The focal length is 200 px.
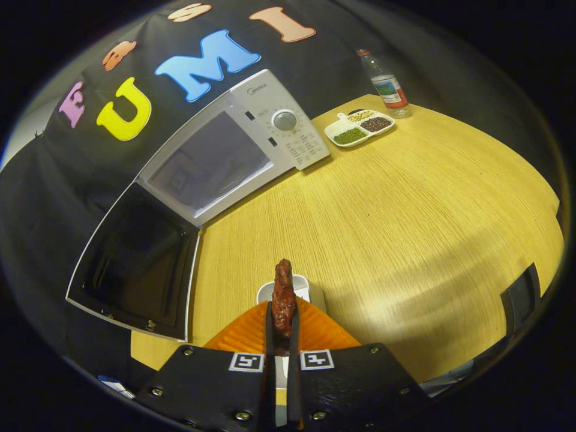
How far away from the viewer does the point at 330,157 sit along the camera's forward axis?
38.7cm

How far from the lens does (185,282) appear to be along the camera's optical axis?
13.87 inches

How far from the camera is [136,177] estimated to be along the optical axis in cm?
34.0

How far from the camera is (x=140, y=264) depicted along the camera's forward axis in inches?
10.90

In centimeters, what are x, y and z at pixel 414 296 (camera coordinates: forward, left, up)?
(16.1, -13.7, -9.7)

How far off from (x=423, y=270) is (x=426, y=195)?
0.390 ft

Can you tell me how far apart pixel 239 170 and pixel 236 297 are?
0.305 m

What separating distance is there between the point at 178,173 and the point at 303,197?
284 millimetres

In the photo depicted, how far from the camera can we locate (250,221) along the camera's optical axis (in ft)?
1.324

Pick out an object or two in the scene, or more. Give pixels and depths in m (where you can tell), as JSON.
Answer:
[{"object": "small white dish", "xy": [302, 287]}, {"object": "microwave", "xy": [234, 144], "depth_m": 0.365}, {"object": "wooden table", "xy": [402, 210], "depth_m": 0.232}]

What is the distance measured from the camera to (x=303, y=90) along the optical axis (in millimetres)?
589

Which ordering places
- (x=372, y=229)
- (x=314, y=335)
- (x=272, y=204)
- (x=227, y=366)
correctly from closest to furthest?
(x=227, y=366) < (x=314, y=335) < (x=372, y=229) < (x=272, y=204)

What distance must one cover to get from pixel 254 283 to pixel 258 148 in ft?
0.972

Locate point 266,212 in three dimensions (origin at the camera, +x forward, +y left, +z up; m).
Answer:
(0.393, 0.043, 0.009)

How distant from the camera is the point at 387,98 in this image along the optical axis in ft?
1.011

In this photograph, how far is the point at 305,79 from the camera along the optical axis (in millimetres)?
557

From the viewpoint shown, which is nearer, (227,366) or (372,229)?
(227,366)

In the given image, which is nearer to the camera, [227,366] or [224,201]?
[227,366]
